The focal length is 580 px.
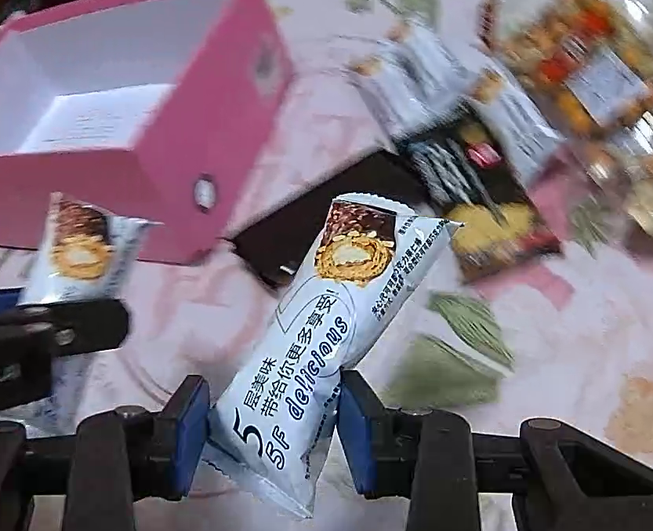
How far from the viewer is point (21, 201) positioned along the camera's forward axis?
0.368 m

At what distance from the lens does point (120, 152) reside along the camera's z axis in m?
0.297

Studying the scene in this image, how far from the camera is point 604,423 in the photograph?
0.251 m

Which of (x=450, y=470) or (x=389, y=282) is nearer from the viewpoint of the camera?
(x=450, y=470)

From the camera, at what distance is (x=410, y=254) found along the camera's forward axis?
14.9 cm

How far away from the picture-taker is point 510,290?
305 millimetres

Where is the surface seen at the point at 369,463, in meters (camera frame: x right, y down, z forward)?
(0.008, 0.034, 0.098)

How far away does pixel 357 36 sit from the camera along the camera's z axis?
0.487 metres

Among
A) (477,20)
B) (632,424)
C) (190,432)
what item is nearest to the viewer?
(190,432)

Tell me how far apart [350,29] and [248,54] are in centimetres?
13.6

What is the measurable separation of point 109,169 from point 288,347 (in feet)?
0.726

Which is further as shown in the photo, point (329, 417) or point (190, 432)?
point (329, 417)

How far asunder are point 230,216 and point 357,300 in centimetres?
26.9

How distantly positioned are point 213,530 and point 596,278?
0.237 meters

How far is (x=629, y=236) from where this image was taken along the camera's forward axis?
30.2 centimetres

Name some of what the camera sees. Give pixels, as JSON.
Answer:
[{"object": "pink box", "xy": [92, 192]}]

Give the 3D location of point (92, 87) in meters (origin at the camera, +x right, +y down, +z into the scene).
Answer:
(-0.237, -0.184, 0.549)

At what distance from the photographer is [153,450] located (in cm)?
9.4
